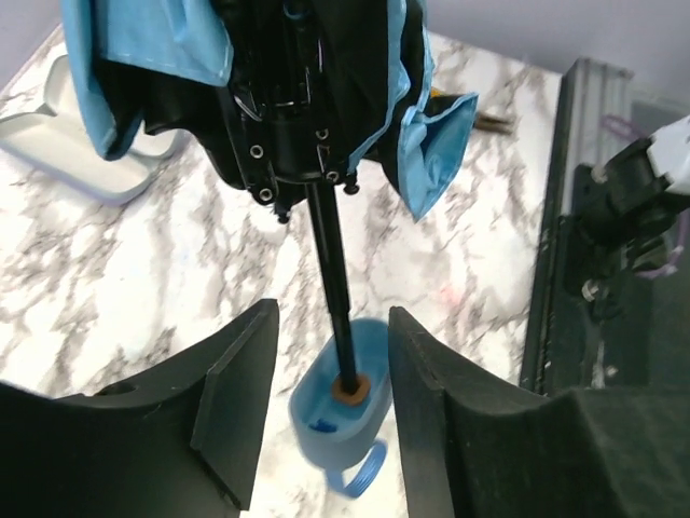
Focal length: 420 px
**Question:** Measured from the black underside at (291, 97), is the small blue handle at (325, 425) up or down in the camera frame? Format: JSON
**Answer:** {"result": "down"}

**Question:** For the thin black shaft at (329, 259) to reach the location of the black underside at (291, 97), what distances along the camera's left/right, up/down and forward/back are needed? (Unit: millimetres) Count right and up and forward as positive. Format: JSON
**Answer:** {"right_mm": -5, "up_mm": 30, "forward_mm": -40}

